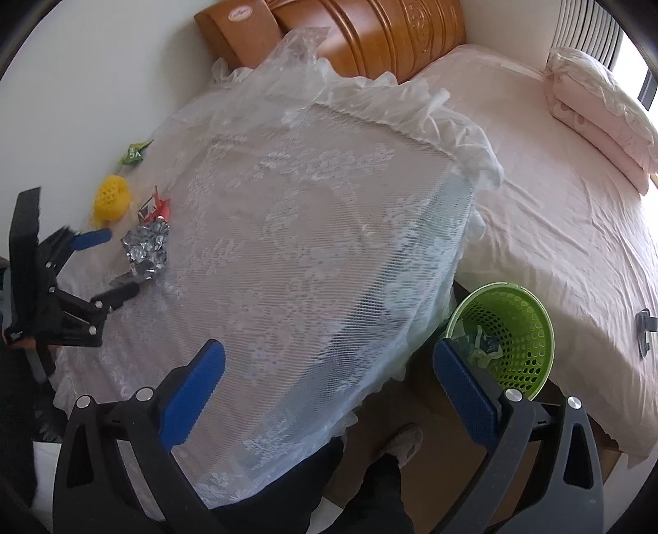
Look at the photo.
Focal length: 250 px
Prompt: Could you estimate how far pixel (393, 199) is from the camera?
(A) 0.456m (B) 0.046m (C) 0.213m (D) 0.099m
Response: (C)

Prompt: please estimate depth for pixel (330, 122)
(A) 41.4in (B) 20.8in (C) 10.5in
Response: (C)

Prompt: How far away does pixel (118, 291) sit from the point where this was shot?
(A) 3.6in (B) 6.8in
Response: (B)

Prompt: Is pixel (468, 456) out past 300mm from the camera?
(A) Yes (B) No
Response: (A)

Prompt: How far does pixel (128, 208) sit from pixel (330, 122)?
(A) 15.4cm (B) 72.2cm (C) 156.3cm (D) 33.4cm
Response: (D)

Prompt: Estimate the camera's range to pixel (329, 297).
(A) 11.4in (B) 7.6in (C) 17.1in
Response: (B)

